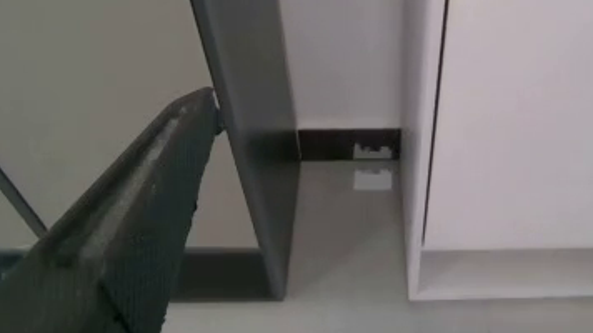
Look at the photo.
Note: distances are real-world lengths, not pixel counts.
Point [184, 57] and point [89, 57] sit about 7.4cm from each other.
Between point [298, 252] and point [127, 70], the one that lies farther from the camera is point [298, 252].
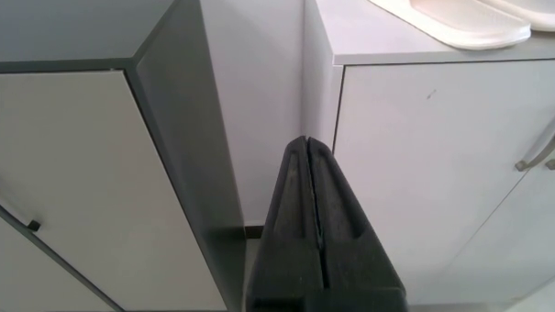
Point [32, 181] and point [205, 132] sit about 23.2cm from each other.
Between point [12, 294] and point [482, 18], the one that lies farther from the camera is point [12, 294].
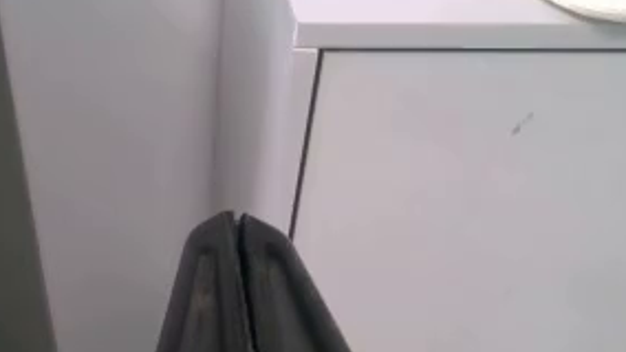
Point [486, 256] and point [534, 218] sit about 3.1cm from each other.
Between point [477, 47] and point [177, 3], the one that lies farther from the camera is point [177, 3].
